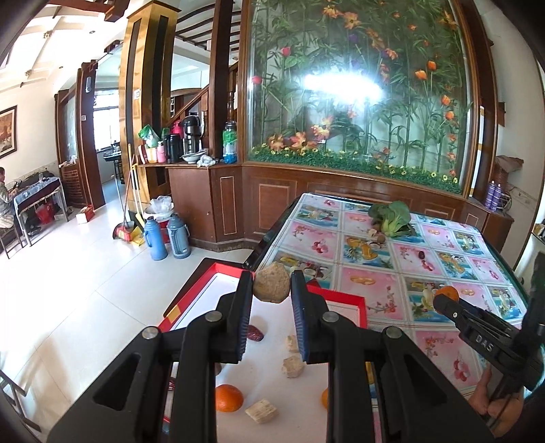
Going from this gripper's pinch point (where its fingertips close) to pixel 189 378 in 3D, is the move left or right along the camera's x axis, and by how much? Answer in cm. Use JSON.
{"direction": "left", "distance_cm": 2.5}

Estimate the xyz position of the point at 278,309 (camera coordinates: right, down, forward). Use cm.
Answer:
(1.2, 12.5, 28.9)

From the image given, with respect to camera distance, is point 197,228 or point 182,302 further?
point 197,228

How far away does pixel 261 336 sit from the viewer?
23.6cm

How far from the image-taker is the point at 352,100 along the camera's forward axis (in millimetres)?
1114

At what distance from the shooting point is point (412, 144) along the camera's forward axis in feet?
3.680

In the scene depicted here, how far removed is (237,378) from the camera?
0.614 ft

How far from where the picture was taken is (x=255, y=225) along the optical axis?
63.63 inches

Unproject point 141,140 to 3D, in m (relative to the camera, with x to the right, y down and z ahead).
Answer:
(-1.114, -0.729, 1.463)

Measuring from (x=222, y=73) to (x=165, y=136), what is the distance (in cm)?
65.0

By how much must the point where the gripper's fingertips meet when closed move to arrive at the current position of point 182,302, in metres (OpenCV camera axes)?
(-0.123, 0.075, 0.132)

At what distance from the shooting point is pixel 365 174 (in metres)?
1.255

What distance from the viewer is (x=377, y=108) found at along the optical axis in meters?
1.088

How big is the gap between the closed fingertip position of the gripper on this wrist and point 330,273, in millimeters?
286

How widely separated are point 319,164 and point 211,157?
0.747 m

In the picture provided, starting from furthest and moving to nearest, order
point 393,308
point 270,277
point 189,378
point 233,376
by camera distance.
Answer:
point 393,308 → point 233,376 → point 270,277 → point 189,378

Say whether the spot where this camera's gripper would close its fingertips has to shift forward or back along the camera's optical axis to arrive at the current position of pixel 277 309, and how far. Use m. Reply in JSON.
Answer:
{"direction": "forward", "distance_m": 0.160}

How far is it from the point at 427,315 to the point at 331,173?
1.123m

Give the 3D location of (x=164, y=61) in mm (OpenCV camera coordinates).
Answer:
(-1021, -1569, 1359)

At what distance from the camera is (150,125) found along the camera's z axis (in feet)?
4.999

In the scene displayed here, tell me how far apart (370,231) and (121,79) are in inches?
92.68

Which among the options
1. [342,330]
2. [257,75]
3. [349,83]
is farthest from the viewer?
[257,75]

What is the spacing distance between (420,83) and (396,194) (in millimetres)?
830

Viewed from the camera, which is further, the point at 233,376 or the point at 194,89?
the point at 194,89

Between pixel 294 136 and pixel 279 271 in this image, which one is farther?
pixel 294 136

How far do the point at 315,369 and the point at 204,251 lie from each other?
61.59 inches

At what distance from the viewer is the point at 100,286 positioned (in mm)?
1151
